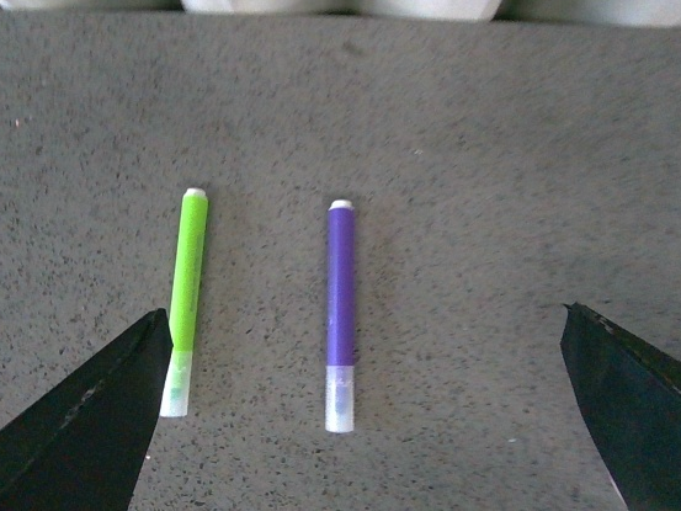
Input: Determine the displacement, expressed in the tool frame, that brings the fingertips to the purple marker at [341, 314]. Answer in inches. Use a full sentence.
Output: Measured from the fingertips in the gripper's frame, the purple marker at [341, 314] lies 0.3 inches to the right, 4.7 inches down and 5.6 inches forward.
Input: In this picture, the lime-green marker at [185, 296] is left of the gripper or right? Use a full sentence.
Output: Relative to the gripper, the lime-green marker at [185, 296] is on the left.
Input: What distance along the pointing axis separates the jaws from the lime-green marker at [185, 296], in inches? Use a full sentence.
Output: The along-axis distance from the fingertips to the lime-green marker at [185, 296] works out to 5.9 inches.
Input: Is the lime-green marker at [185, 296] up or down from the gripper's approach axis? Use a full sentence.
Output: To aim directly at the lime-green marker at [185, 296], the end effector must shift, in its own frame, down.
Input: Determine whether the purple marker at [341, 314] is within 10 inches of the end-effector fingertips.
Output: Yes
